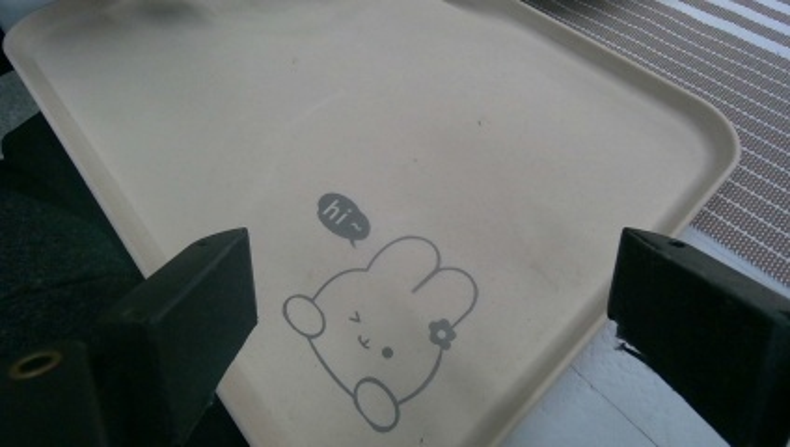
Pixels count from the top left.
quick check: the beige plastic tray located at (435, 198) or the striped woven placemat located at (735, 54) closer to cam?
The beige plastic tray.
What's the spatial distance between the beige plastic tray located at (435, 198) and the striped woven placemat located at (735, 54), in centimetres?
22.1 cm.
